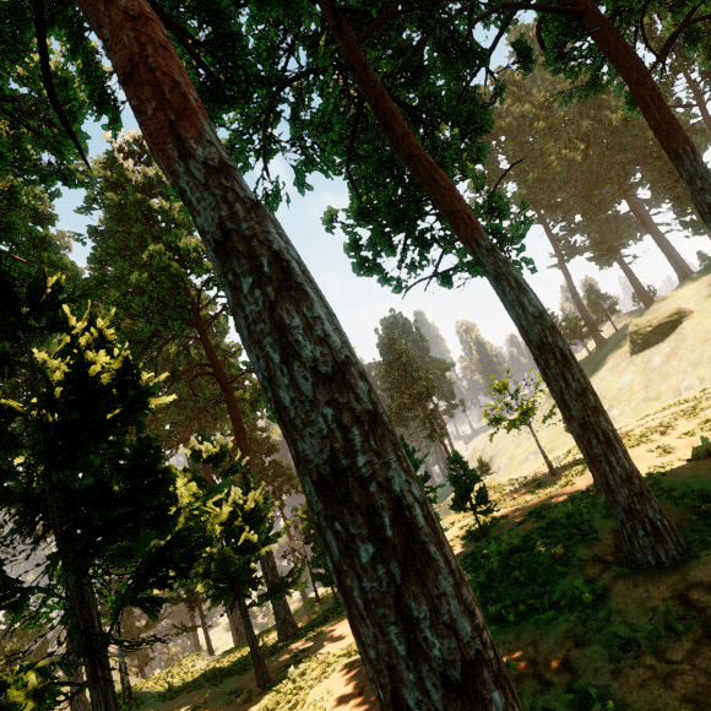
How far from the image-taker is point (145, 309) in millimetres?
17297

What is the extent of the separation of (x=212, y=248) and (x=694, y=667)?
766 centimetres

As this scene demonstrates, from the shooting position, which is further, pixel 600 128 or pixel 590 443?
pixel 600 128

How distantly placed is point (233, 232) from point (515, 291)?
7.40 metres

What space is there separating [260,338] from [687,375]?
139 feet

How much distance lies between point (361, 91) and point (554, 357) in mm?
8442

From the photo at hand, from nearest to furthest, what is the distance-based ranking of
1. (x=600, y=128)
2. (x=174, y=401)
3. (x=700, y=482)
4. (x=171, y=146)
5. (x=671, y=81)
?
(x=171, y=146), (x=700, y=482), (x=174, y=401), (x=671, y=81), (x=600, y=128)

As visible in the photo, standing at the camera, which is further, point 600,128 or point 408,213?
point 600,128

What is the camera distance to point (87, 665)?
19.3ft

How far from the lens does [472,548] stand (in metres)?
14.7

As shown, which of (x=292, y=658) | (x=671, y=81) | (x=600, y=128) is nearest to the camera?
(x=292, y=658)

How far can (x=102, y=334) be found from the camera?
24.9ft

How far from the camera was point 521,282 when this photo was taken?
835cm

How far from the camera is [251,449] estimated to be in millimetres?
45288

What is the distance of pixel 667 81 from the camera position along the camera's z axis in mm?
43553

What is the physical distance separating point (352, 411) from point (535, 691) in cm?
707

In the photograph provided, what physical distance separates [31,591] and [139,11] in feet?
27.9

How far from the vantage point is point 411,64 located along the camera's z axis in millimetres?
13657

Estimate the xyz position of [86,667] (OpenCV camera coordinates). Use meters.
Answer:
(-4.42, 5.12, 6.46)

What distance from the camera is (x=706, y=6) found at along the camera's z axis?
66.0 ft

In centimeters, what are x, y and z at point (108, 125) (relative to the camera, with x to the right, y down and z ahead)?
(-521, -485, 844)

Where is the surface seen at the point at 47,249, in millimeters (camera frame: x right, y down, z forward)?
(-16583, -5699, 21502)

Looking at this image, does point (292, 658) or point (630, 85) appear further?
point (292, 658)
